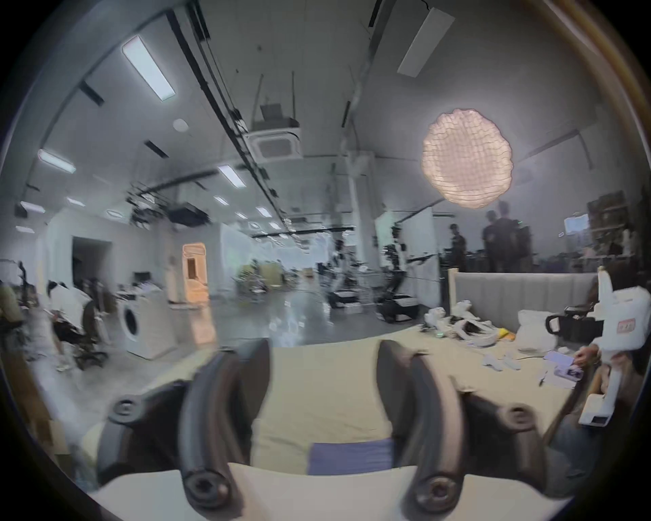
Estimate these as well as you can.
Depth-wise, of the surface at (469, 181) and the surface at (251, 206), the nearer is the surface at (469, 181).
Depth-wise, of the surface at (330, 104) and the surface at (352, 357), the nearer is the surface at (352, 357).
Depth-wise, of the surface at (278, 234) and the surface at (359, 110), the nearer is the surface at (359, 110).
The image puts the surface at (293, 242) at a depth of 7.82 meters.
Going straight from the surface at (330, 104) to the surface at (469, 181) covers 4.66 meters.
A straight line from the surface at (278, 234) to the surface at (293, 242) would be 0.69 meters long.
